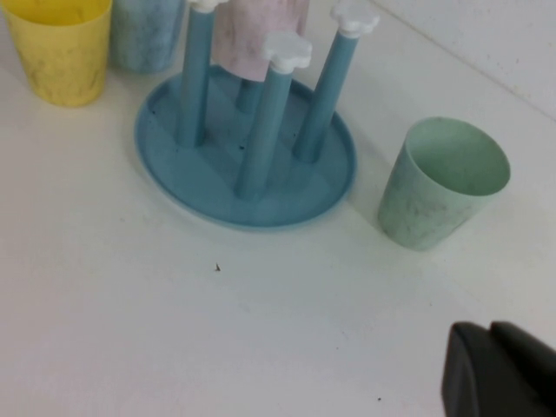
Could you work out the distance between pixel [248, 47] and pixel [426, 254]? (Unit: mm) 216 mm.
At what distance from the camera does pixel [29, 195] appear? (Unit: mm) 381 mm.
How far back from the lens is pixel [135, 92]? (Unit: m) 0.464 m.
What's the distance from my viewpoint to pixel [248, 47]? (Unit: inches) 15.6 in.
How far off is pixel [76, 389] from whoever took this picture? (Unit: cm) 31.3 cm.
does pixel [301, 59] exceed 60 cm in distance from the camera No.
